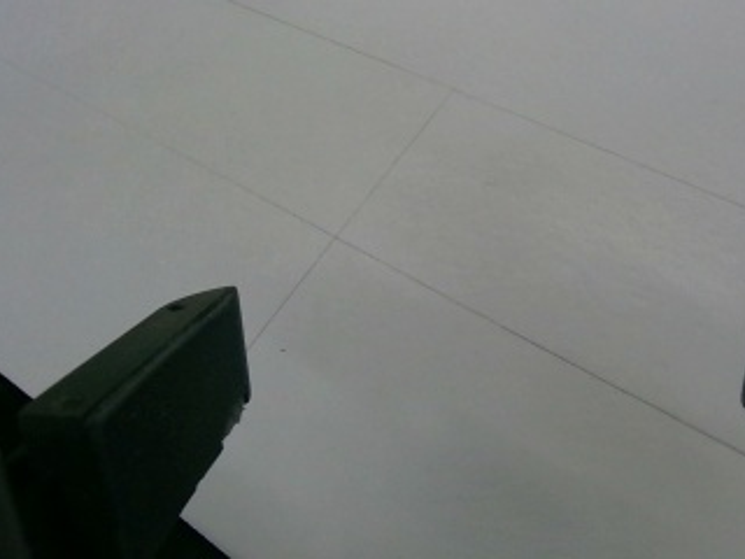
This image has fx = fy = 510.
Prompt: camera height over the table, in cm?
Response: About 17.5 cm

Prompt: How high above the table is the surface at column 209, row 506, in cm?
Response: About 0.0 cm

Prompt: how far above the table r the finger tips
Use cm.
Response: About 7.1 cm

